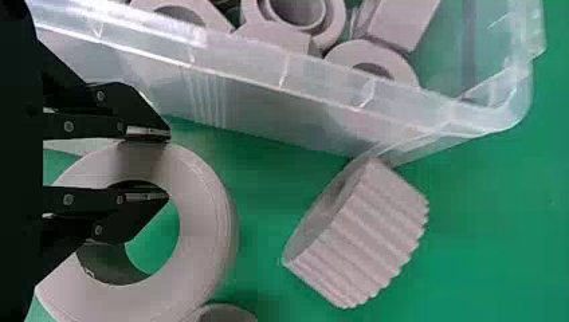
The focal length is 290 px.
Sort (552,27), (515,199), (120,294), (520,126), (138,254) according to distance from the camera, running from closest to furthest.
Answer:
(120,294)
(138,254)
(515,199)
(520,126)
(552,27)

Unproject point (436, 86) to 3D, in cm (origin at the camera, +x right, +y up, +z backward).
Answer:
(13.2, 6.8, -25.3)

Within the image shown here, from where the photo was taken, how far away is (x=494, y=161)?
1.090 ft

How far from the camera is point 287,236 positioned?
0.876 feet

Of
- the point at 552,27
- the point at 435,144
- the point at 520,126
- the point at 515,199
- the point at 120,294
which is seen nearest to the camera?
the point at 120,294

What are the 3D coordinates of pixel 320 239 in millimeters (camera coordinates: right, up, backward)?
(21, -46, -177)

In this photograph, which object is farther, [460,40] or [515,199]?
[515,199]

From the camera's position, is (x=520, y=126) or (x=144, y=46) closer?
(x=144, y=46)

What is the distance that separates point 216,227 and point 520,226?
34.2cm

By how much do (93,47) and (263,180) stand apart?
6.50 inches

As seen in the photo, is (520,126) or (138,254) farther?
(520,126)

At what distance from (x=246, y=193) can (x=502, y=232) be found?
0.278 metres

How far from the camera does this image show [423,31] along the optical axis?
26.5 centimetres

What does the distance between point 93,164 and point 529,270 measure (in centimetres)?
40.7

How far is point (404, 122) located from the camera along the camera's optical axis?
171mm

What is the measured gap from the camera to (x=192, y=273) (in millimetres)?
138

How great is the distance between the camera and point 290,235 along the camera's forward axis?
0.879 ft

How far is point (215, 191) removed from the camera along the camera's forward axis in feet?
0.484

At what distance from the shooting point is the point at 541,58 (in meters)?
0.390

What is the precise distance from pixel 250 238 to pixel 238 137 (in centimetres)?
9.6

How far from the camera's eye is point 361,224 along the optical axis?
0.569ft

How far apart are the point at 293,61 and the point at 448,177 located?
24.9cm

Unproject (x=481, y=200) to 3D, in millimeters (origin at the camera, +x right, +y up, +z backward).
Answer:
(214, -41, -315)
